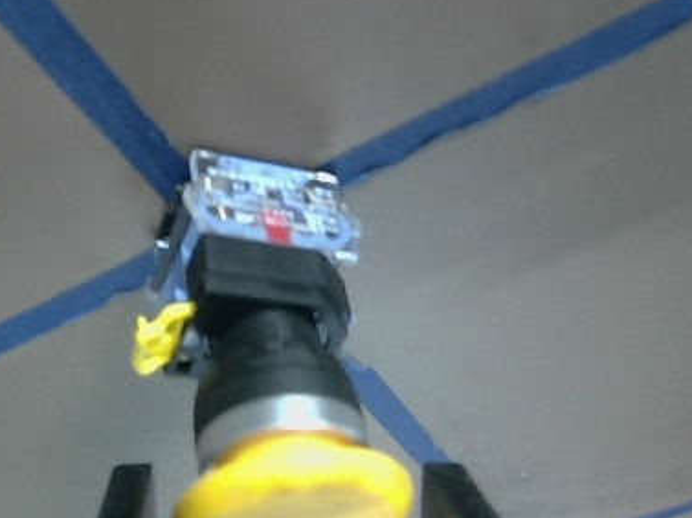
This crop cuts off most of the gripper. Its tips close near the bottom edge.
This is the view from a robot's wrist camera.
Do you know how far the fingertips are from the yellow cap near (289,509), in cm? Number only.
0.9
